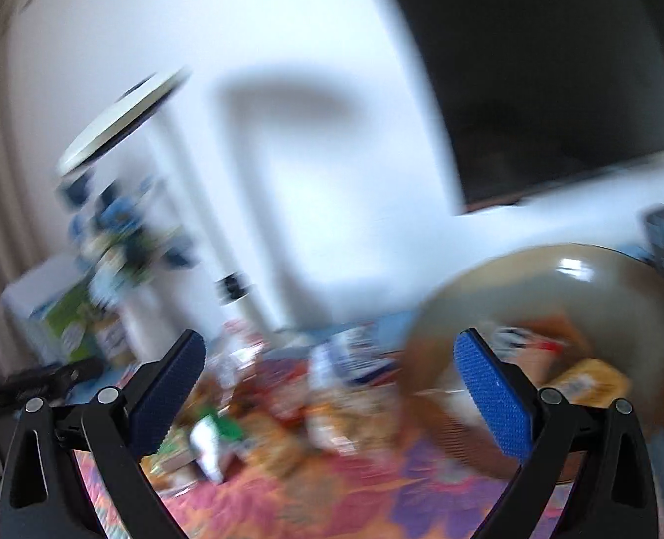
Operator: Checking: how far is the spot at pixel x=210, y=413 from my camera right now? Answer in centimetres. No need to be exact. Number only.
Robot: 30
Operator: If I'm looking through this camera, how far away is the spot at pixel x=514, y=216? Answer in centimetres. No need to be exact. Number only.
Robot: 33
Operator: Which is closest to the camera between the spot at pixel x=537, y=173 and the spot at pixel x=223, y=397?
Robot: spot at pixel x=537, y=173
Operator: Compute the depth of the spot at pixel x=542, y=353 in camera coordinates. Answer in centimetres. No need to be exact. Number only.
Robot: 22
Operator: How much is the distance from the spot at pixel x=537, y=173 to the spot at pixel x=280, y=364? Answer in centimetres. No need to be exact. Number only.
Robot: 36
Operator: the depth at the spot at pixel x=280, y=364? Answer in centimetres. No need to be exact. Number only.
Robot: 37
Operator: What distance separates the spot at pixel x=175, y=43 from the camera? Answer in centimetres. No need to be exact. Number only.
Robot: 31
